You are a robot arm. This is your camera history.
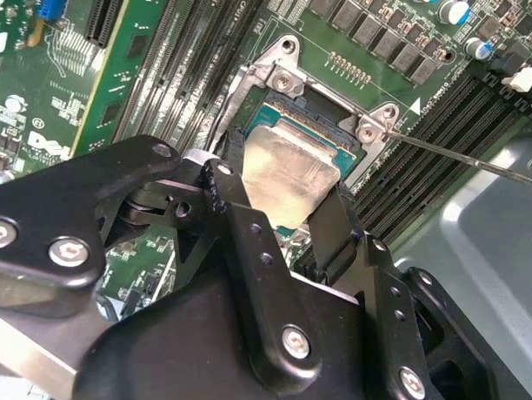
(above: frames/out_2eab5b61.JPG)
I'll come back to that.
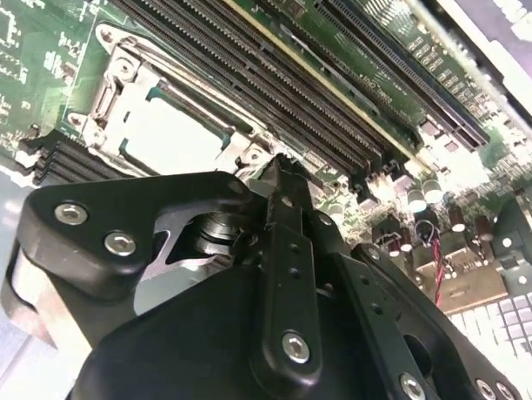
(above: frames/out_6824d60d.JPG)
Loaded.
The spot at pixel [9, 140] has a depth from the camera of 7.7 inches.
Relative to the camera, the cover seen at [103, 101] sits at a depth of 6.3 inches.
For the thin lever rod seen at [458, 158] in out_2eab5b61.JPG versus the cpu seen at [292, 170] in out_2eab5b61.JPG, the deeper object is the cpu.
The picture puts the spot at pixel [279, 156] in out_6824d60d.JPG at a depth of 6.0 inches.
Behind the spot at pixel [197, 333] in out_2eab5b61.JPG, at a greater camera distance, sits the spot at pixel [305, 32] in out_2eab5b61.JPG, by 3.0 inches.
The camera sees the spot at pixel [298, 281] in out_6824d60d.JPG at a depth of 3.1 inches.
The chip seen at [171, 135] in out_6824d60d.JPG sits 6.5 inches from the camera.
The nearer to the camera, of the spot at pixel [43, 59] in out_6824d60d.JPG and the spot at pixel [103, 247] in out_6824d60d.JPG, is the spot at pixel [103, 247] in out_6824d60d.JPG.
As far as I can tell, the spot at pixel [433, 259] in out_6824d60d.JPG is 7.4 inches from the camera.
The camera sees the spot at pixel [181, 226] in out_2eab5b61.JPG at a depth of 4.2 inches.
